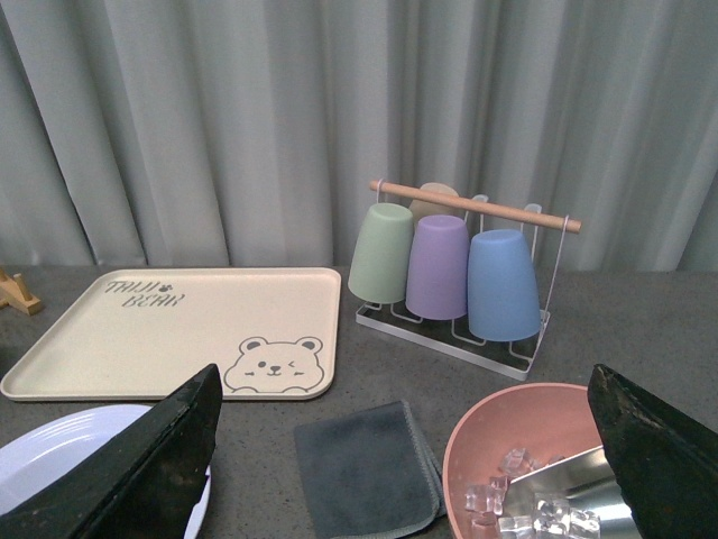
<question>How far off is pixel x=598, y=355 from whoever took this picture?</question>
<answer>0.554 meters</answer>
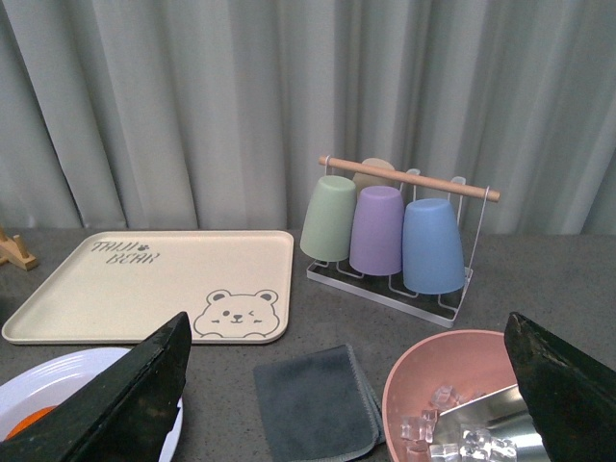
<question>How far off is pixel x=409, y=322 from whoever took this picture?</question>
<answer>0.528 meters</answer>
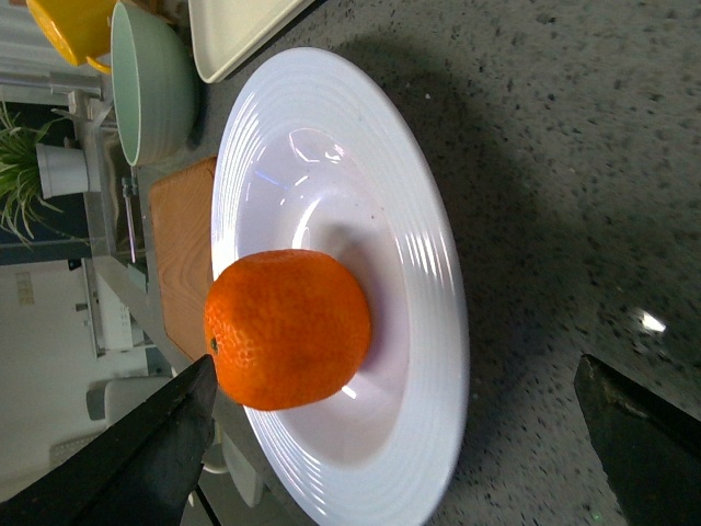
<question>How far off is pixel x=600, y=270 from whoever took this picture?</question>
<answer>0.119 meters</answer>
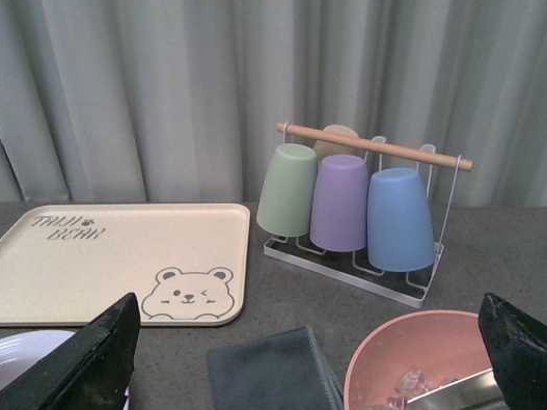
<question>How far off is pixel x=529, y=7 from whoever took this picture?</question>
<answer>0.586 meters</answer>
